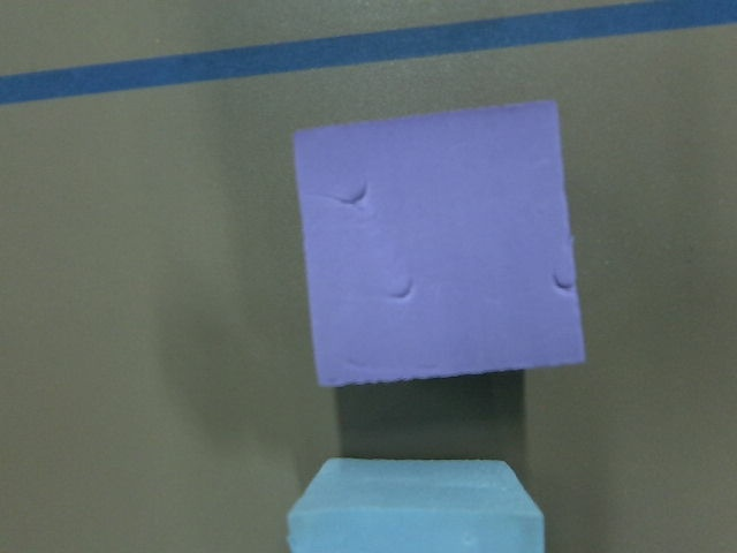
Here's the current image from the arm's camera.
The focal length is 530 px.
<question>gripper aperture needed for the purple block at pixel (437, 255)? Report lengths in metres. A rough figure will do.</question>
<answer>~0.06 metres</answer>
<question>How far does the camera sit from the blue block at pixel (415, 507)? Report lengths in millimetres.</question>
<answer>~130 millimetres</answer>
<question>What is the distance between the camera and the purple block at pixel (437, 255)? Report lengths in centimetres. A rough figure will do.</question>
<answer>~12 centimetres</answer>
